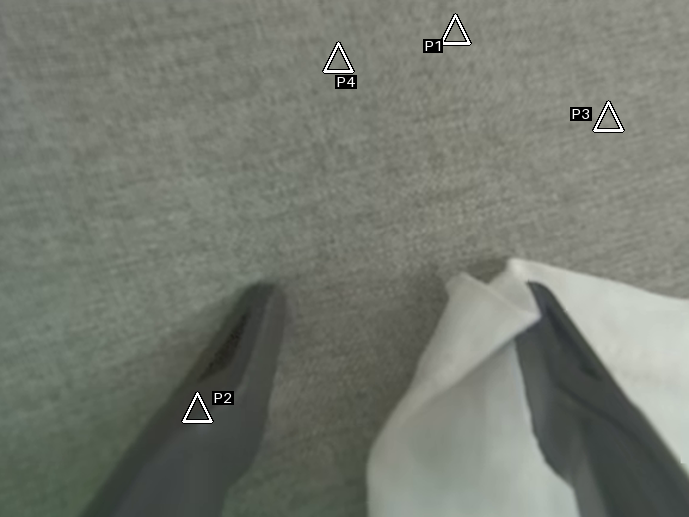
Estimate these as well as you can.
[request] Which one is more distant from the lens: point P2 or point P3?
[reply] point P3
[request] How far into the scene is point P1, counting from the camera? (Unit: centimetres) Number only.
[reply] 9.3
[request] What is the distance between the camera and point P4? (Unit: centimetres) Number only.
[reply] 8.8
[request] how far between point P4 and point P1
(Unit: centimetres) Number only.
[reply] 2.1
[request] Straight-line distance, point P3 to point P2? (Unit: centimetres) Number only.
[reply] 8.3
